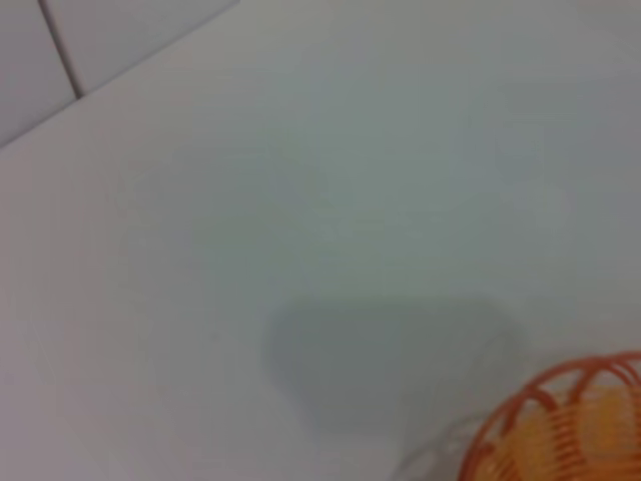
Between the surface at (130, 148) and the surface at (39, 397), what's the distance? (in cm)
13.9 cm
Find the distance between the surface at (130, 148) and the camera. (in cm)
32.7 cm
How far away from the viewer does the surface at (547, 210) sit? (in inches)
11.6 in
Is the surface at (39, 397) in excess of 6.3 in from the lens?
yep
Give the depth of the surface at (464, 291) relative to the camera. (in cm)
27.0 cm
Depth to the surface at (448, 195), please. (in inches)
11.9 in
